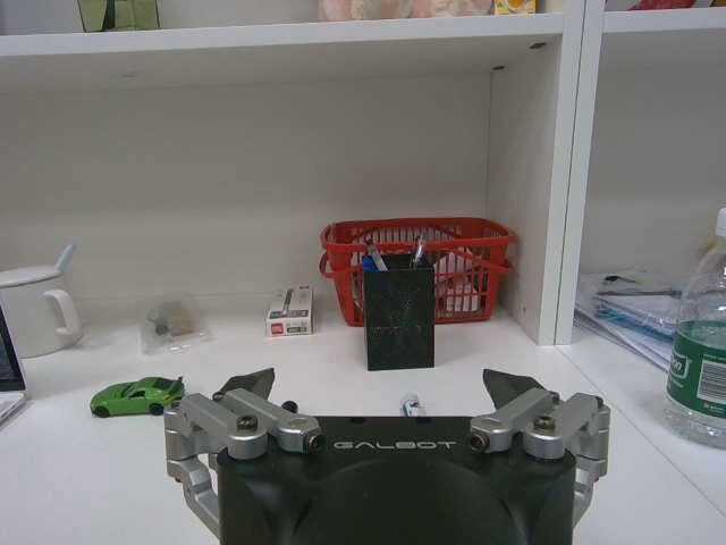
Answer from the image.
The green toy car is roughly 3.1 cm across.
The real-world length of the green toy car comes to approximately 8.6 cm.
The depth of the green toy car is 40.4 cm.
